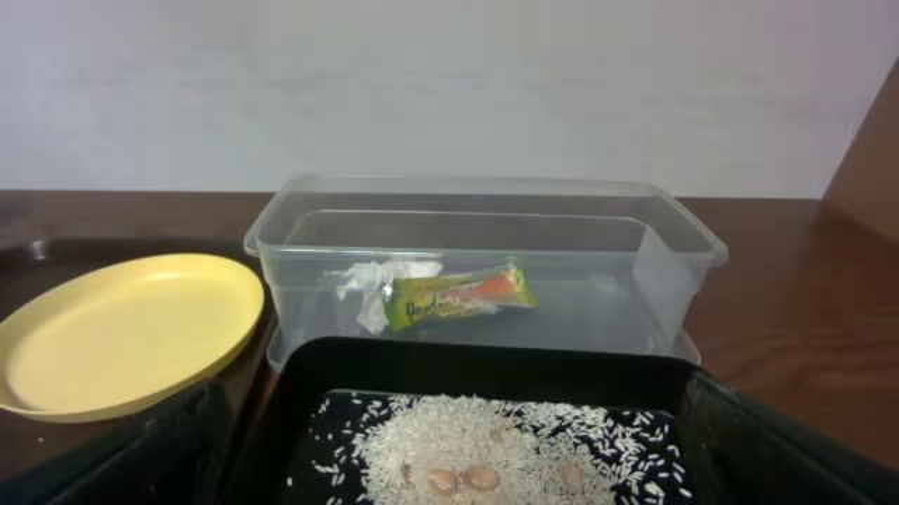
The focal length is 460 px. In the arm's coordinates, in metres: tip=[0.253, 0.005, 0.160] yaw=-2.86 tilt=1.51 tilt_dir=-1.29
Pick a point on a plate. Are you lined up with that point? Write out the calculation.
Plate: pixel (142, 327)
Spot straight below the gripper: below the image
Offset right in the image ~ -0.244 m
Offset up in the image ~ 0.224 m
Image right, in the arm's axes = (cos(yaw), sin(yaw)) = (cos(-2.86), sin(-2.86)) = (-0.961, -0.278)
Image up, in the arm's axes = (-sin(yaw), cos(yaw)) = (0.278, -0.961)
Move = offset right * image right + offset up * image up = -0.244 * (-0.961, -0.278) + 0.224 * (0.278, -0.961) = (0.297, -0.147) m
New position = tip + move = (0.253, 0.005) + (0.297, -0.147) = (0.550, -0.142) m
Length of the move = sqrt(0.297**2 + (-0.147)**2) = 0.331 m
Lined up (within 0.02 m)? 0.331 >= 0.02, so no
